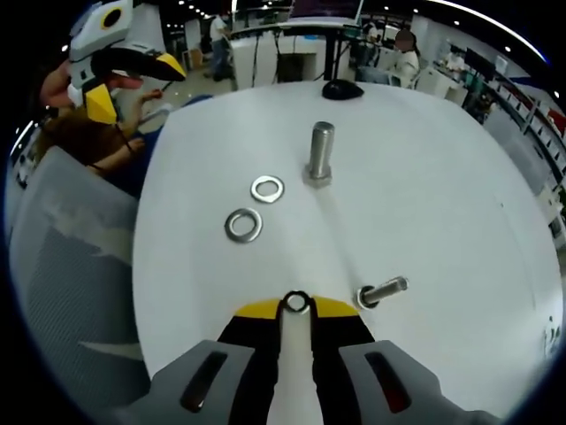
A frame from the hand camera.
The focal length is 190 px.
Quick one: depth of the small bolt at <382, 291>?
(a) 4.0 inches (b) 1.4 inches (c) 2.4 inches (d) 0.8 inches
(a)
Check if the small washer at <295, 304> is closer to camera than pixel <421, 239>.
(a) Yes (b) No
(a)
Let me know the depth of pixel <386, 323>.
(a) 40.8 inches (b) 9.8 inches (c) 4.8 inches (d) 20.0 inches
(c)
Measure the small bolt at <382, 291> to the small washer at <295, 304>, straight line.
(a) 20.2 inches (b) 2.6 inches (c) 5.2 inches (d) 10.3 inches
(b)
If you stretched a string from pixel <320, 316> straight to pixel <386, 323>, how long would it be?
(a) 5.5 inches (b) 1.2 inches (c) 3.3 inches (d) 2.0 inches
(c)
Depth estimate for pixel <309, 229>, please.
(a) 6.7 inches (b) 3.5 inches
(a)
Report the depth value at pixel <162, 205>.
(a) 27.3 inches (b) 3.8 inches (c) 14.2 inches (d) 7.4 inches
(d)
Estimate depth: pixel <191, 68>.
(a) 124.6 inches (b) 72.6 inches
(a)
